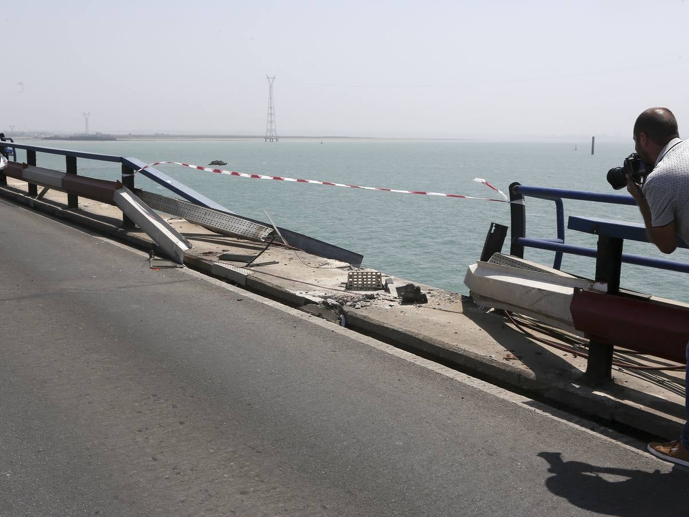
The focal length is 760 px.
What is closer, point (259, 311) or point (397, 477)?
point (397, 477)

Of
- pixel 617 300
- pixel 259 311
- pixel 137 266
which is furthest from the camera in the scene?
pixel 137 266

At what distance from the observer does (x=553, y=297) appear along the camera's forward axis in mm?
5670

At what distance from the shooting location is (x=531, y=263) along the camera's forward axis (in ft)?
21.1

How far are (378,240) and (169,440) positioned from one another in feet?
87.6

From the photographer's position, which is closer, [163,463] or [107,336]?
[163,463]

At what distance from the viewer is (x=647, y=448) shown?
4402 millimetres

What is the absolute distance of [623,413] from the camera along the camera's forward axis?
4.75 meters

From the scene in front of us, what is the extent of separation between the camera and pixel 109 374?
217 inches

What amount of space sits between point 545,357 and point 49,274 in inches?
240

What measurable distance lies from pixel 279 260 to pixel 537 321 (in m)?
4.23

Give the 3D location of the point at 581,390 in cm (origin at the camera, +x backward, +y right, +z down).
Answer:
(-503, 158, 88)

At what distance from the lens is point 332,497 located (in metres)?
3.73

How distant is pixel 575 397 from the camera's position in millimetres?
5018

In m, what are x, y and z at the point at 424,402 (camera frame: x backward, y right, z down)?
(-5.06, 0.54, 0.97)

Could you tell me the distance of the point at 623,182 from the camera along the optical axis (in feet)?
14.7

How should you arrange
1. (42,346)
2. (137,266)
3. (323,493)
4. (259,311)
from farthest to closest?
1. (137,266)
2. (259,311)
3. (42,346)
4. (323,493)

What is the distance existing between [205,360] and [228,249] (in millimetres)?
4886

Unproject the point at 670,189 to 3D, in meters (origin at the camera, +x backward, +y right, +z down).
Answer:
(-3.82, 1.66, -0.35)

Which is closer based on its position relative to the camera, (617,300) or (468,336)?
(617,300)

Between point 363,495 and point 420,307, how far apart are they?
3.75 meters

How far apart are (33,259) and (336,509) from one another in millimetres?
7677

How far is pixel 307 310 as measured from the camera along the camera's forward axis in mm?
7560
